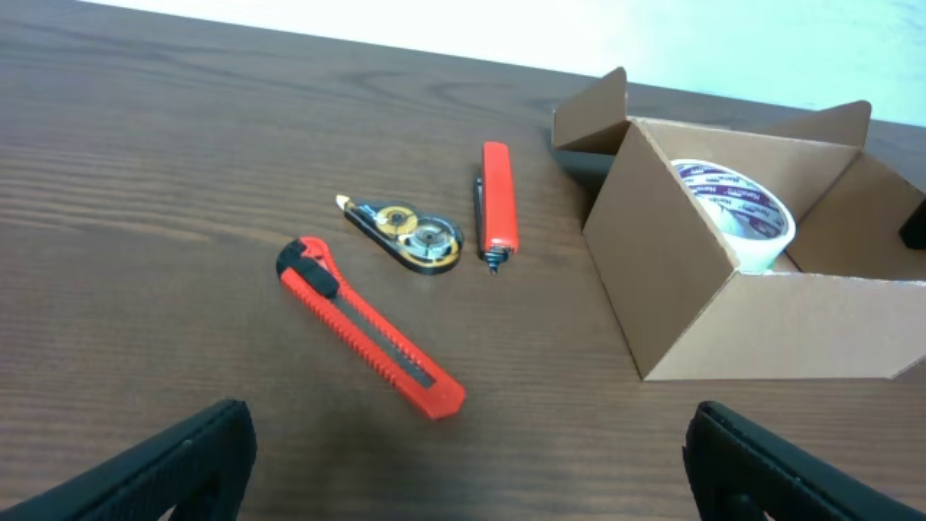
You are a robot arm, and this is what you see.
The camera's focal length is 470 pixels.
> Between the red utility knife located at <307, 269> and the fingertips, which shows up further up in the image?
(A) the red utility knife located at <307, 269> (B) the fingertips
(A)
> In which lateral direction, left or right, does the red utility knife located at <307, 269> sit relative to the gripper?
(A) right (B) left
(B)
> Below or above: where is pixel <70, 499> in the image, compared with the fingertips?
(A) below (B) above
(A)
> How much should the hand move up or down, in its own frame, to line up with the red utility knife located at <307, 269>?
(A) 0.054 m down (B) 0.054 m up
(A)
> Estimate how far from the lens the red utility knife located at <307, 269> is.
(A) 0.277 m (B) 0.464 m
(A)
